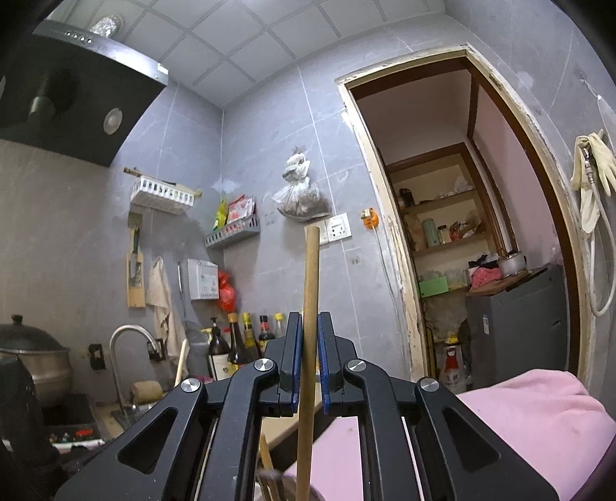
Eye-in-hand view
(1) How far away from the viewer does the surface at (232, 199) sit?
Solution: 111.4 centimetres.
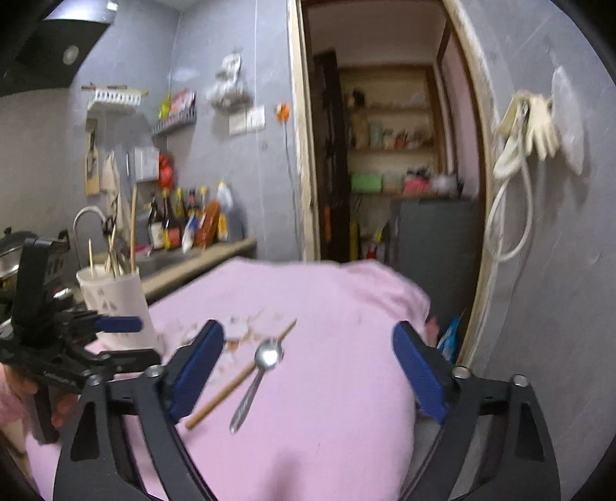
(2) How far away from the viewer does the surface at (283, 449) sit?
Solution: 15.4 centimetres.
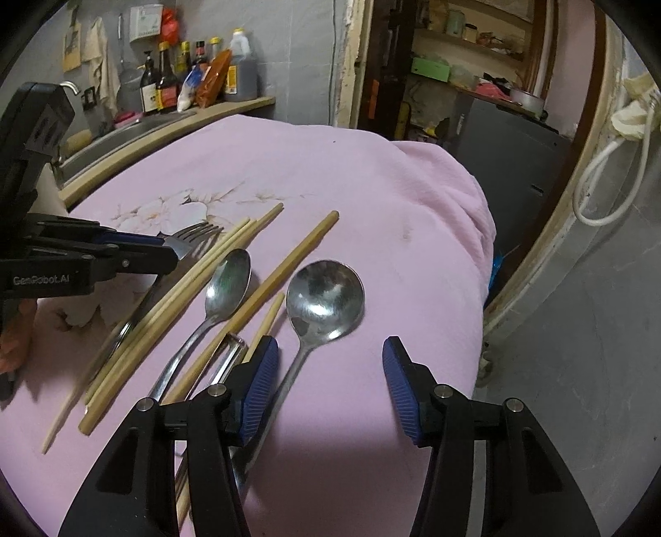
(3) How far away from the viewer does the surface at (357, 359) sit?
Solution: 12.6 centimetres.
